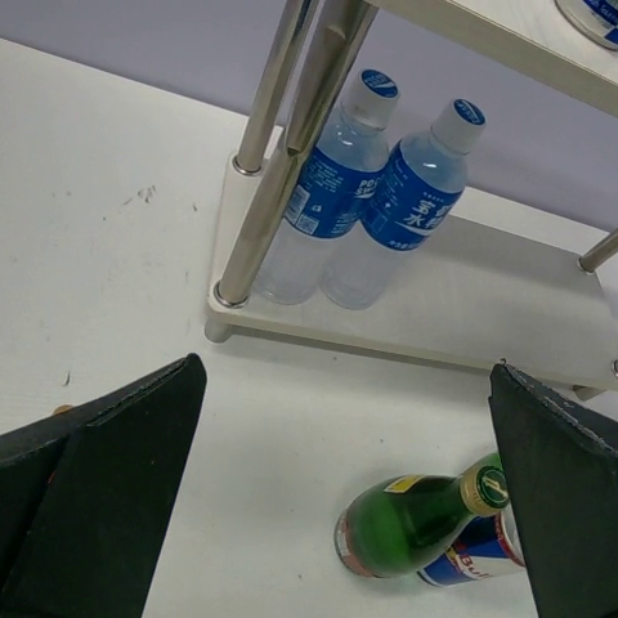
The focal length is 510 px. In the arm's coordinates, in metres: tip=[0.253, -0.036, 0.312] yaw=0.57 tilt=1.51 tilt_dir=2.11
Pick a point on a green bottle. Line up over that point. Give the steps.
Green bottle: pixel (406, 520)
Spot straight below the gripper: (188, 550)
Error right in the picture ~ 0.124 m
Error up in the picture ~ 0.011 m
Picture right, in the arm's axes = (cos(yaw), sin(yaw)) = (cos(0.57), sin(0.57)) = (0.842, 0.540)
Picture up, in the arm's axes = (-sin(yaw), cos(yaw)) = (-0.540, 0.842)
Move = error right * picture right + error up * picture up = 0.124 * (0.842, 0.540) + 0.011 * (-0.540, 0.842) = (0.098, 0.076) m
New position = tip + move = (0.253, -0.036) + (0.098, 0.076) = (0.351, 0.040) m
Length of the move = sqrt(0.098**2 + 0.076**2) = 0.124 m
Lined up to begin with (within 0.02 m)? 0.124 >= 0.02, so no
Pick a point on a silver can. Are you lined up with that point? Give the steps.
Silver can: pixel (608, 22)
Spot straight below the gripper: (188, 550)
Error right in the picture ~ 0.121 m
Error up in the picture ~ 0.213 m
Picture right, in the arm's axes = (cos(yaw), sin(yaw)) = (cos(0.57), sin(0.57)) = (0.842, 0.540)
Picture up, in the arm's axes = (-sin(yaw), cos(yaw)) = (-0.540, 0.842)
Move = error right * picture right + error up * picture up = 0.121 * (0.842, 0.540) + 0.213 * (-0.540, 0.842) = (-0.013, 0.245) m
New position = tip + move = (0.253, -0.036) + (-0.013, 0.245) = (0.240, 0.209) m
Length of the move = sqrt((-0.013)**2 + 0.245**2) = 0.245 m
Lined up (within 0.02 m)? 0.245 >= 0.02, so no
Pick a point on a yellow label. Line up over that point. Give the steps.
Yellow label: pixel (399, 486)
Spot straight below the gripper: (188, 550)
Error right in the picture ~ 0.124 m
Error up in the picture ~ 0.037 m
Picture right, in the arm's axes = (cos(yaw), sin(yaw)) = (cos(0.57), sin(0.57)) = (0.842, 0.540)
Picture up, in the arm's axes = (-sin(yaw), cos(yaw)) = (-0.540, 0.842)
Move = error right * picture right + error up * picture up = 0.124 * (0.842, 0.540) + 0.037 * (-0.540, 0.842) = (0.084, 0.098) m
New position = tip + move = (0.253, -0.036) + (0.084, 0.098) = (0.337, 0.062) m
Length of the move = sqrt(0.084**2 + 0.098**2) = 0.129 m
Lined up to begin with (within 0.02 m)? 0.129 >= 0.02, so no
